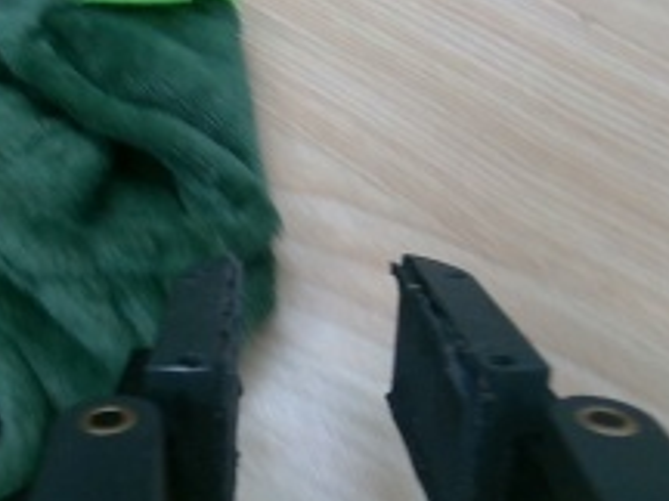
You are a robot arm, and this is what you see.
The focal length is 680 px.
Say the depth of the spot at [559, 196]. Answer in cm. 16.6
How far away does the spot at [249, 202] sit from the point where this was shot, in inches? 5.7
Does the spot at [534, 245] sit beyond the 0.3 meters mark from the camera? No
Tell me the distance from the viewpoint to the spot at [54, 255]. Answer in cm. 12.2
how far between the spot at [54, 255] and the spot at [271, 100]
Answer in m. 0.078
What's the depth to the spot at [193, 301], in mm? 84
